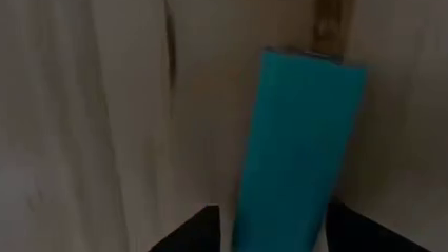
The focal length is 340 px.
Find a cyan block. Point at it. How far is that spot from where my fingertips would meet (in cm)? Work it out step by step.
Where the fingertips would meet: at (277, 220), depth ~ 11.0 cm
Cyan block: at (296, 168), depth ~ 8.2 cm
Forward = object depth - fingertip depth = 8.2 - 11.0 = -2.8 cm
Right of the fingertips ~ 0.2 cm
Down from the fingertips ~ -1.7 cm
Distance = sqrt(forward**2 + right**2 + down**2) = sqrt((-2.8)**2 + 0.2**2 + (-1.7)**2) = 3.3 cm
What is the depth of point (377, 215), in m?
0.10
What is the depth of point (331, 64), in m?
0.07
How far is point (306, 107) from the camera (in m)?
0.08
